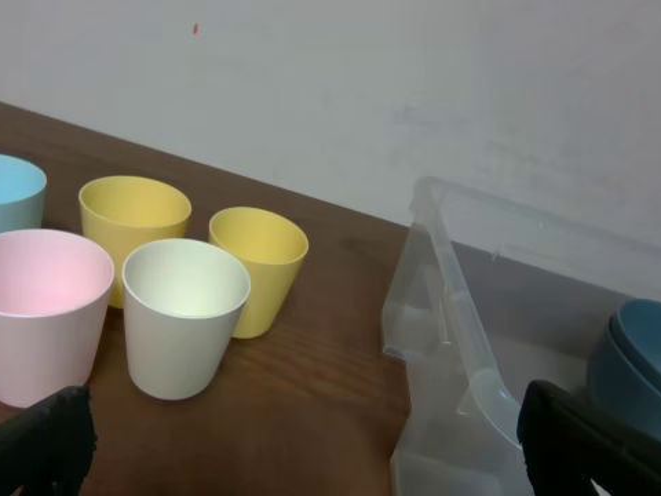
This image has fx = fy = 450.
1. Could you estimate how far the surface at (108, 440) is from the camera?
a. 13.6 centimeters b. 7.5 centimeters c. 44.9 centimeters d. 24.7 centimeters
d
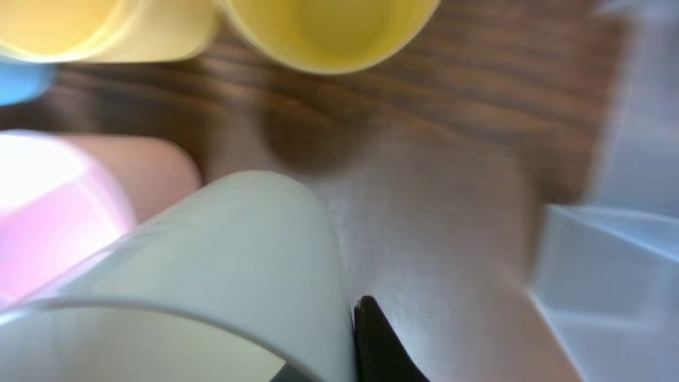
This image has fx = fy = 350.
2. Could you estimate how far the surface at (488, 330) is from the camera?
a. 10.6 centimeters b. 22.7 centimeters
b
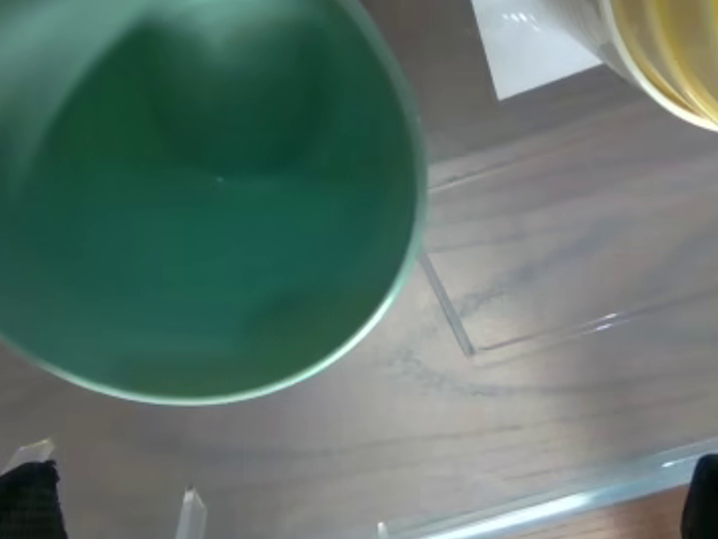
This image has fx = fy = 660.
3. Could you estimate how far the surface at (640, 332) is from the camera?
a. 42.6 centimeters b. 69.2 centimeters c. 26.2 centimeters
c
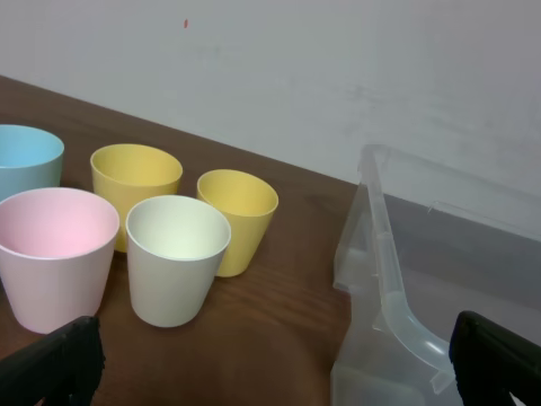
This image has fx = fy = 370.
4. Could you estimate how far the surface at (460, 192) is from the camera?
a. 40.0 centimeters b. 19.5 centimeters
a
